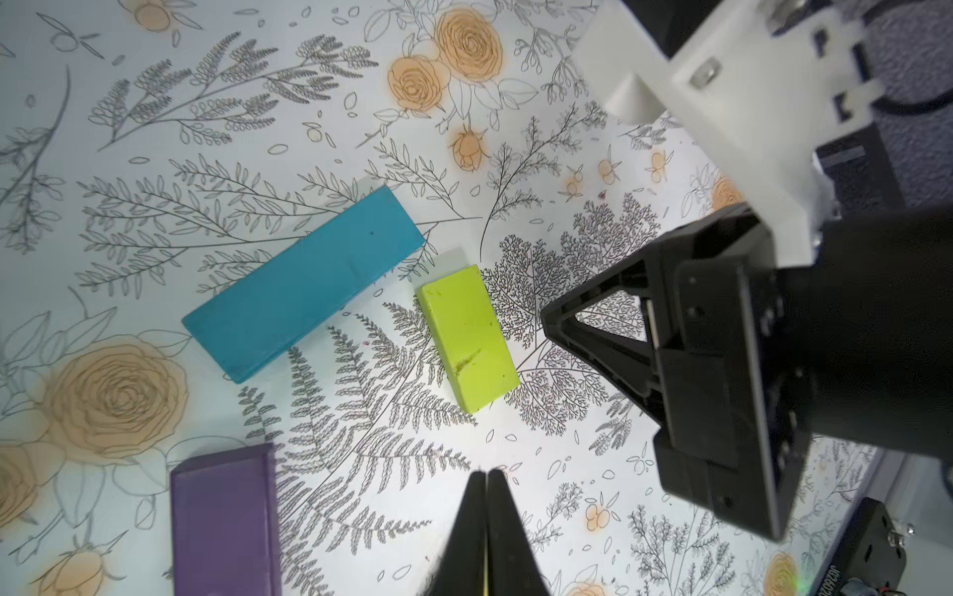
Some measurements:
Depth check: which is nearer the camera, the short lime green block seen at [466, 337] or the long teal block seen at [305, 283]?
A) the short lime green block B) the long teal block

B

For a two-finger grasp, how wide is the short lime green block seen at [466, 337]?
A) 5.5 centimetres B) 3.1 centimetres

B

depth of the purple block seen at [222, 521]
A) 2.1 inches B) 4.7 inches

B

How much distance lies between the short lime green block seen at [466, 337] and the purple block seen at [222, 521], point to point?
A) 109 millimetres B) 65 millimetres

A

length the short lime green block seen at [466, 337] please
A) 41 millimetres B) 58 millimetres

B

